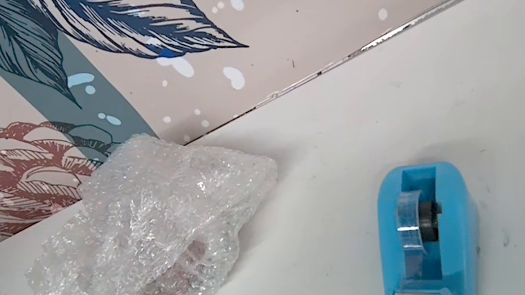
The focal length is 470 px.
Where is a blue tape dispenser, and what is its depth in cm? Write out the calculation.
Pixel: (429, 255)
Edge pixels: (382, 259), (476, 252)
Apparent size = √((476 − 382)² + (259 − 252)²) = 94 px
True size ≈ 5.5 cm
Distance = focal length × true size ÷ apparent size = 470 × 5.5 ÷ 94 = 27.5 cm
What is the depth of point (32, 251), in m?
0.539
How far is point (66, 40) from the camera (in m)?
0.460
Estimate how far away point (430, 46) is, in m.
0.423
